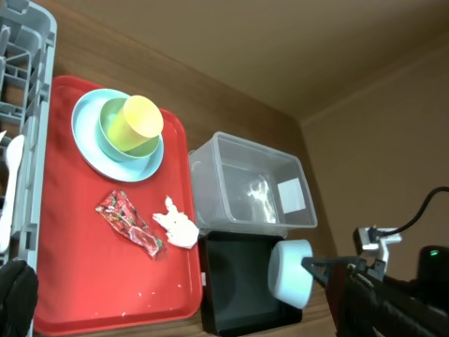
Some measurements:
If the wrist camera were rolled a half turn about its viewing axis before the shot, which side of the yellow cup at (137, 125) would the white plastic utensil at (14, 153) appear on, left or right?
Right.
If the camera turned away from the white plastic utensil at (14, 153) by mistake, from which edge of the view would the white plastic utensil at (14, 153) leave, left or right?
Left.
